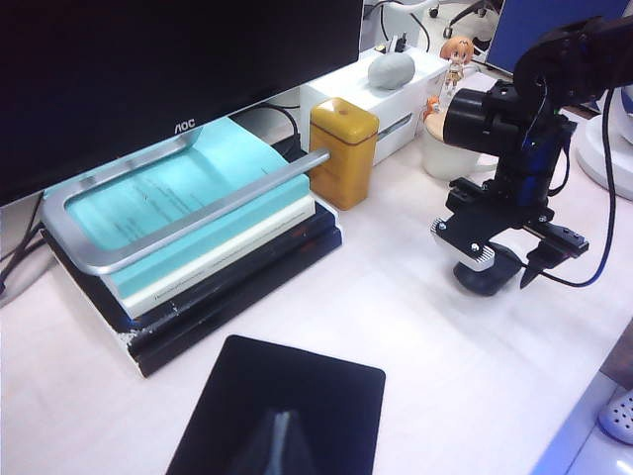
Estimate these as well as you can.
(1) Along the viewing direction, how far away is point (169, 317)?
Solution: Around 46.2 cm.
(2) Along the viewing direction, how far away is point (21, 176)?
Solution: Around 36.9 cm.
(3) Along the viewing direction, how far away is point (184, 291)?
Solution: Around 48.3 cm.
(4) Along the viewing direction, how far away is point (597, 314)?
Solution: Around 55.4 cm.
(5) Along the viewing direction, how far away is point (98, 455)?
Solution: Around 41.0 cm.
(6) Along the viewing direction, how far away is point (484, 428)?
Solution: Around 44.8 cm.
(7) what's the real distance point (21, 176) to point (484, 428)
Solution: Around 47.8 cm.
